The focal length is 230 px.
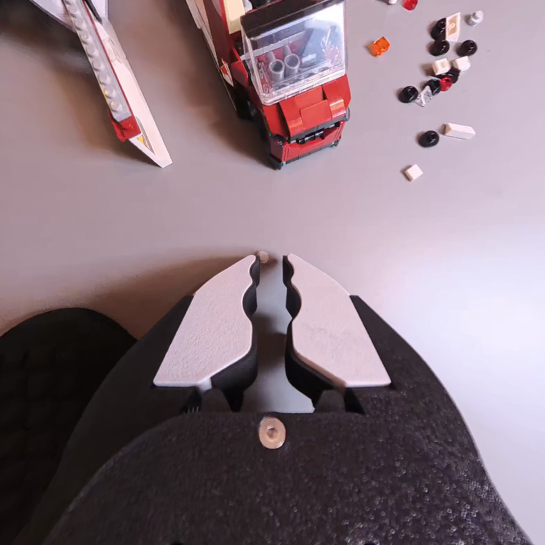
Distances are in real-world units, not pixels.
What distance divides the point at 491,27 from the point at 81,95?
0.29 metres

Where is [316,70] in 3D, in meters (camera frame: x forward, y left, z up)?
(0.114, -0.022, 0.101)

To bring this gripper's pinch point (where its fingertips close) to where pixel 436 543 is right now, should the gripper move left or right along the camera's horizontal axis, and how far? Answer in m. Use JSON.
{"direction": "right", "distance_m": 0.027}

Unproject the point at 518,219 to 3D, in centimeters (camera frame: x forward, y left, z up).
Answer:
(15.4, -16.5, 3.6)

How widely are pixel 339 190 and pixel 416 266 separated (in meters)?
0.07

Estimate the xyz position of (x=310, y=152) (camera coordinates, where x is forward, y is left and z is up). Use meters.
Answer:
(0.149, -0.025, 0.078)

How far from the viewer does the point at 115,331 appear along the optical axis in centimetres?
14.0

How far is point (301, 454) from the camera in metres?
0.05

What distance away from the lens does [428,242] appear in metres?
0.15

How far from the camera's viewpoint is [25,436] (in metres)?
0.13

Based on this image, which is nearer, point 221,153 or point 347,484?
point 347,484

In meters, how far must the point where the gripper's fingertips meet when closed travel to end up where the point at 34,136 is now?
0.18

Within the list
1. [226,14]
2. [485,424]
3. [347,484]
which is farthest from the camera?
[485,424]

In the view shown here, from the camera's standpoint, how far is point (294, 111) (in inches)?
4.67

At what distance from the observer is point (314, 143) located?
139 mm

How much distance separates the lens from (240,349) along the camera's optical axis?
0.07m

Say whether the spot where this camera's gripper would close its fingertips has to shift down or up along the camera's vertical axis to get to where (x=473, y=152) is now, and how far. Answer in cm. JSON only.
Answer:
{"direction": "up", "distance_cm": 7.4}

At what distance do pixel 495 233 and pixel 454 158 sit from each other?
57 mm

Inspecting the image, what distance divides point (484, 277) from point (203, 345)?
0.595 ft

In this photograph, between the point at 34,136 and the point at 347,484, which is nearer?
the point at 347,484

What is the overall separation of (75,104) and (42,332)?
15.2cm

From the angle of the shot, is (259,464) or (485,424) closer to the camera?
(259,464)

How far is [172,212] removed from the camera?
154 mm

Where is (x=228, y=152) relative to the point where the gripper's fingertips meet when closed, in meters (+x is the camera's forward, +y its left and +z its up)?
(0.012, 0.029, 0.074)

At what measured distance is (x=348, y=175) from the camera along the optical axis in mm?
156

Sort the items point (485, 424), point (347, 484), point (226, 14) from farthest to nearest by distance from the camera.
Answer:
point (485, 424) > point (226, 14) > point (347, 484)

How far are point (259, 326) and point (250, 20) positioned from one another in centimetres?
15.2
